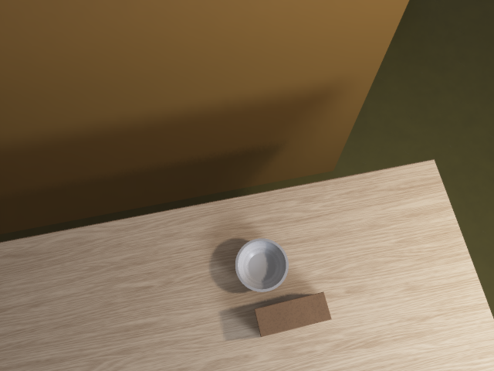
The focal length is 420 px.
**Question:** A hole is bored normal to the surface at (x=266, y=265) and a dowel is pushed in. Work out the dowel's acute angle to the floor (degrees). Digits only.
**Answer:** 90

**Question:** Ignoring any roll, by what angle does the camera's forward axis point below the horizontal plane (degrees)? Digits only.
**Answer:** 70

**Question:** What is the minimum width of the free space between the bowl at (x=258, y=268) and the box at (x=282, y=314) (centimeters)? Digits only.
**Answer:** 2

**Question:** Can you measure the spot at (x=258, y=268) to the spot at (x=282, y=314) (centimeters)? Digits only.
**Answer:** 9

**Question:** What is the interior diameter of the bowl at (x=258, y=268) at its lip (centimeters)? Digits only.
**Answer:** 8

